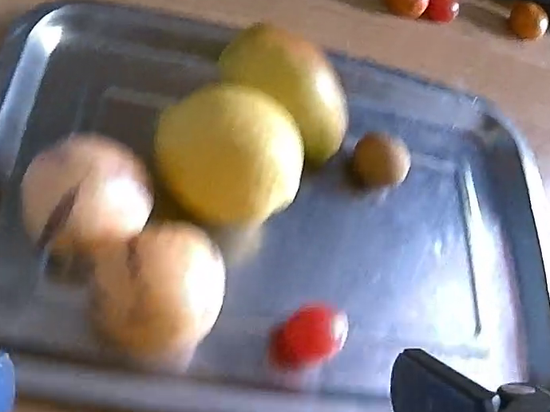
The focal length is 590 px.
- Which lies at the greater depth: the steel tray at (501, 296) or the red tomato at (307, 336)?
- the steel tray
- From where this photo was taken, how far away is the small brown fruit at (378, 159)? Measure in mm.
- approximately 285 millimetres
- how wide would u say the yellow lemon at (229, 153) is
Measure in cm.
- approximately 6.2 centimetres
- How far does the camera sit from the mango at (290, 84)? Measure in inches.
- approximately 10.2 inches
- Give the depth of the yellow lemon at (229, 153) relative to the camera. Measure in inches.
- approximately 9.1 inches
